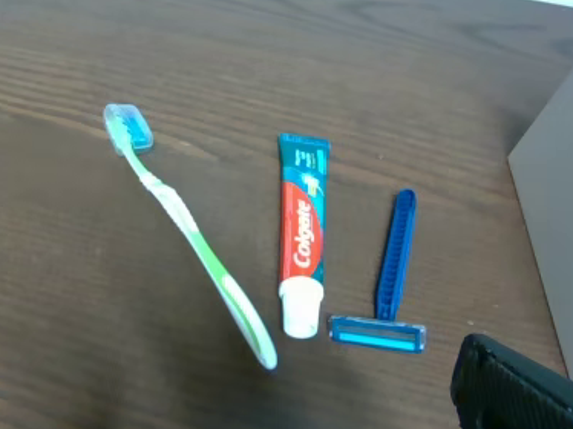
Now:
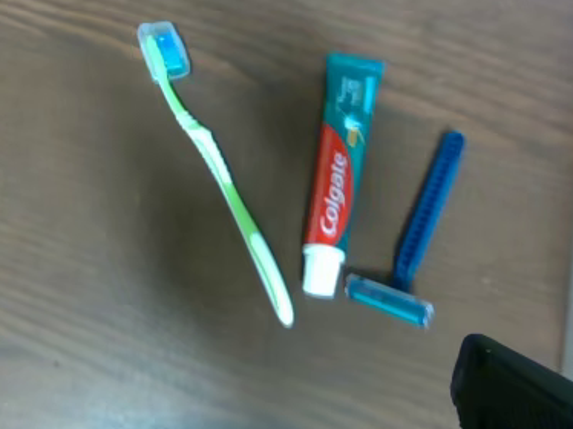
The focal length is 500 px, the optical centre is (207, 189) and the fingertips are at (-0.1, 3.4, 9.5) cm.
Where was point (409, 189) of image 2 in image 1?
[374, 241]
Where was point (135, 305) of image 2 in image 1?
[93, 360]
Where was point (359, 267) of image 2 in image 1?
[338, 313]
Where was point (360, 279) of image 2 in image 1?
[343, 317]
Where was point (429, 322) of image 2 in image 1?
[425, 346]
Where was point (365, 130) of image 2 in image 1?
[323, 186]
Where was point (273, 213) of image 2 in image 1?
[242, 264]
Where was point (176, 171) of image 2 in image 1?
[139, 228]
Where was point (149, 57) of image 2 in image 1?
[114, 131]
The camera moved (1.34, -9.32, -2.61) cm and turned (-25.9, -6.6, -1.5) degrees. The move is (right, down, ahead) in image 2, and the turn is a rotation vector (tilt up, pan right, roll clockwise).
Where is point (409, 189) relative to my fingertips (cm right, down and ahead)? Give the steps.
In image 1: (374, 241)
Lens distortion: small
Corrected for the turn = (374, 241) rotated by (25.9, 6.6, 1.5) degrees = (455, 10)
Parallax in y = 10 - 189 = -179 px
Pixels from centre = 10 - 189 = -179 px
Depth = (focal length × move down - pixels from centre × move ahead) / parallax = (500 × (-9.32) - (-179) × (-2.61)) / (-179) = (-4660 - 467.19) / (-179) = -5127.19 / (-179) = 28.6 cm
Right of the camera = (x - centre x) × depth / focal length = (409 - 207) × 28.6 / 500 = 11.6 cm
Down from the camera = (y - centre y) × depth / focal length = (189 - 189) × 28.6 / 500 = 0.0 cm
From the fingertips = (right, down, depth) - fingertips = (11.6, 0.0, 28.6) - (-0.1, 3.4, 9.5) = (11.7, -3.4, 19.1) cm
If I closed now, would that point be between the fingertips? no
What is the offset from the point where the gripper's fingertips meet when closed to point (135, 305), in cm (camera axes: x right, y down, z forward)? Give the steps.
In image 1: (93, 360)
Lens distortion: small
Corrected for the turn = (93, 360) rotated by (25.9, 6.6, 1.5) degrees = (156, 124)
Parallax in y = 124 - 305 = -181 px
Pixels from centre = 124 - 189 = -65 px
Depth = (focal length × move down - pixels from centre × move ahead) / parallax = (500 × (-9.32) - (-65) × (-2.61)) / (-181) = (-4660 - 169.65) / (-181) = -4829.65 / (-181) = 26.7 cm
Right of the camera = (x - centre x) × depth / focal length = (135 - 207) × 26.7 / 500 = -3.8 cm
Down from the camera = (y - centre y) × depth / focal length = (305 - 189) × 26.7 / 500 = 6.2 cm
From the fingertips = (right, down, depth) - fingertips = (-3.8, 6.2, 26.7) - (-0.1, 3.4, 9.5) = (-3.7, 2.8, 17.2) cm
If I closed now, would that point be between the fingertips? no
